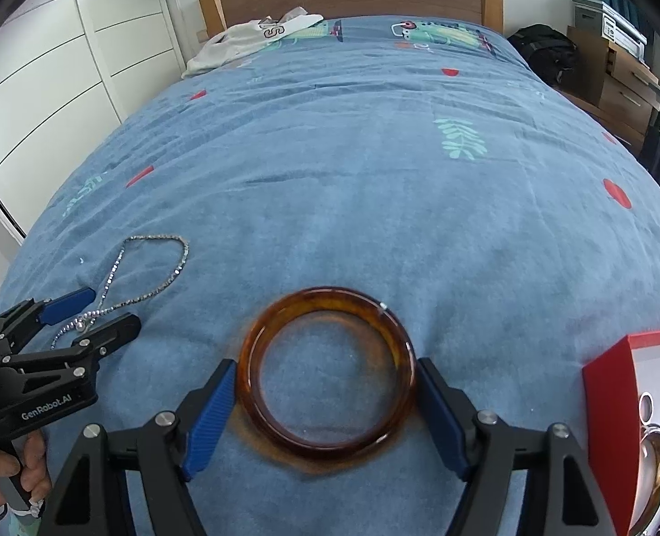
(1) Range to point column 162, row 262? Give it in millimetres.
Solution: Roughly 165 millimetres
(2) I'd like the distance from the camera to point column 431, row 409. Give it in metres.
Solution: Roughly 0.084 metres
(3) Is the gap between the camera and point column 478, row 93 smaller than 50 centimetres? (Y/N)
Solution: Y
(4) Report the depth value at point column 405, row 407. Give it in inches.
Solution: Roughly 3.6 inches
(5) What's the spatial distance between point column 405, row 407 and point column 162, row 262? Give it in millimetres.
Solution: Roughly 169 millimetres
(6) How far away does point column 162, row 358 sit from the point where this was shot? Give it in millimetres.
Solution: Roughly 121 millimetres
